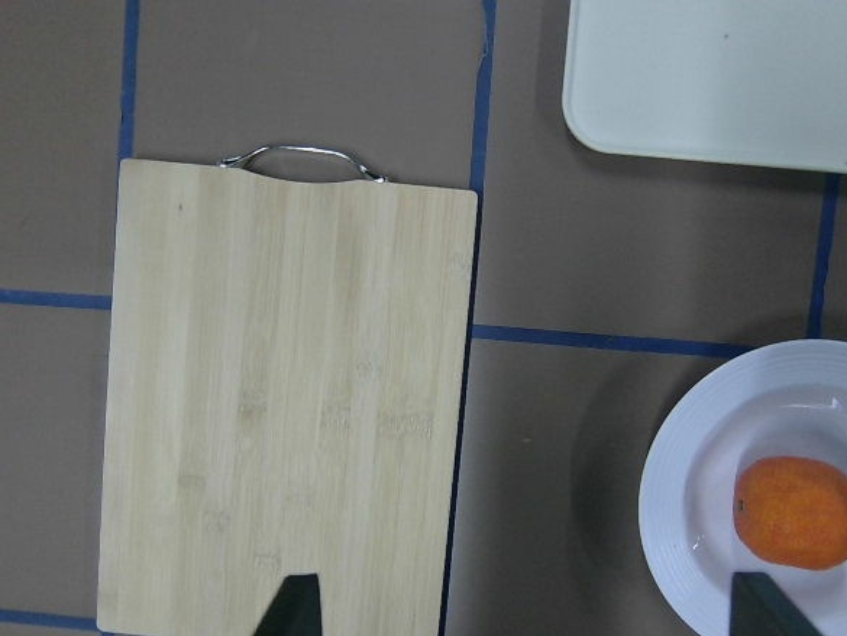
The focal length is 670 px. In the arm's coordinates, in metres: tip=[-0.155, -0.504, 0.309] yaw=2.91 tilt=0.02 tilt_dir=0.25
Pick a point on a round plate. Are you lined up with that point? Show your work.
Round plate: pixel (834, 402)
Going straight down, the gripper lands at: (494, 379)
Error right in the picture ≈ 0.234 m
Error up in the picture ≈ -0.017 m
Picture right, in the arm's axes = (cos(yaw), sin(yaw)) = (cos(2.91), sin(2.91)) = (-0.973, 0.230)
Picture up, in the arm's axes = (-sin(yaw), cos(yaw)) = (-0.230, -0.973)
Move = error right × picture right + error up × picture up = 0.234 × (-0.973, 0.230) + (-0.017) × (-0.230, -0.973) = (-0.224, 0.070) m
Goal = tip + move = (-0.155, -0.504) + (-0.224, 0.070) = (-0.379, -0.434) m
Distance to move = √((-0.224)² + 0.070²) = 0.235 m
Lined up (within 0.02 m)? 0.235 ≥ 0.02, so no
